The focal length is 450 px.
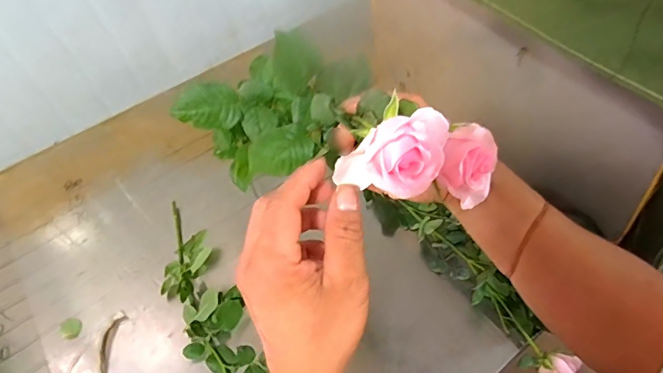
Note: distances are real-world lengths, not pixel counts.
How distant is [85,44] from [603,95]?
3.683ft

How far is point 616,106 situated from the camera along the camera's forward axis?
471mm

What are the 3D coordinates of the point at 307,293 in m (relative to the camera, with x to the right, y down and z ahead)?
(-0.012, 0.060, 0.246)

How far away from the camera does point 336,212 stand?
0.265 metres

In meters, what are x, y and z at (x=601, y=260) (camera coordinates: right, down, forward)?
(0.206, 0.056, 0.315)

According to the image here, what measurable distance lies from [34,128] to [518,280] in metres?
1.201

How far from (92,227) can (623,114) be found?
2.873 ft

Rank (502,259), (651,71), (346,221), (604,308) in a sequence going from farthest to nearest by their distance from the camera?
(651,71) → (502,259) → (604,308) → (346,221)

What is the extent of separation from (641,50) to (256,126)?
0.368 meters

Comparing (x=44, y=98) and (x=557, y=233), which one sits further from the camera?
(x=44, y=98)

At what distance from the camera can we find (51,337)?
0.723 meters

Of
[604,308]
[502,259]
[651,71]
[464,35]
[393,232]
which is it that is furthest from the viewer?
[393,232]

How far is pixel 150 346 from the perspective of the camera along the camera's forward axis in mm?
685

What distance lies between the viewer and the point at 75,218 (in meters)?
0.899

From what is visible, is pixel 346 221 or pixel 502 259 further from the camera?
pixel 502 259

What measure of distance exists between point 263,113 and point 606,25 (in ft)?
1.128

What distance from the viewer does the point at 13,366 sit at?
71.6 cm

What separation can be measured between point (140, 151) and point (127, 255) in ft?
0.873

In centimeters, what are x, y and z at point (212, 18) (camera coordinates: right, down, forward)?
(-31.0, -44.7, 128.3)

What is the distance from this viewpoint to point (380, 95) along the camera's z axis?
1.102ft

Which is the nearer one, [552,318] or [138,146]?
[552,318]

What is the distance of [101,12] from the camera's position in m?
1.132

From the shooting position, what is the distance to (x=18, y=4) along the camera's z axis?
3.408 feet
